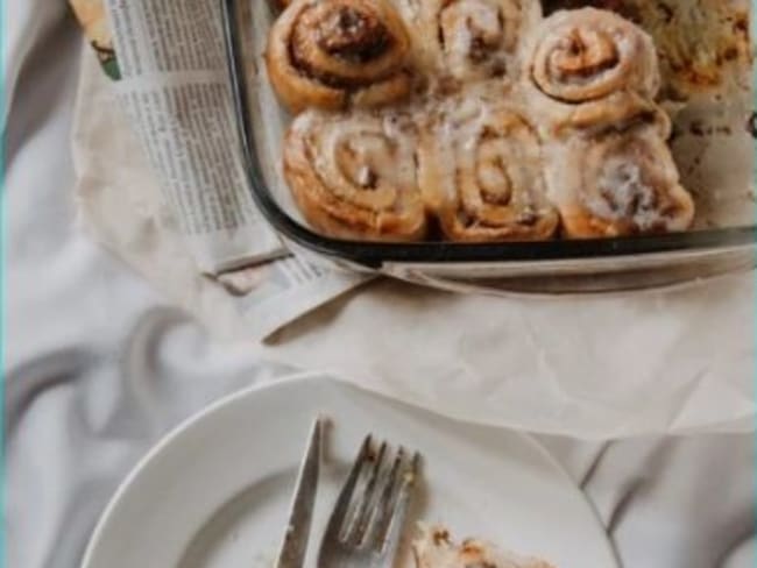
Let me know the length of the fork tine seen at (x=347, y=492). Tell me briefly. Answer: Roughly 4.4 centimetres.
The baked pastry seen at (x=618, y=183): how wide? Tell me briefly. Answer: About 5.6 centimetres.
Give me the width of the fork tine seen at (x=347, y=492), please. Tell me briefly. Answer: About 0.4 centimetres, judging by the image.
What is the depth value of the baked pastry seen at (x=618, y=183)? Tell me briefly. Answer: Maybe 94.7 centimetres.
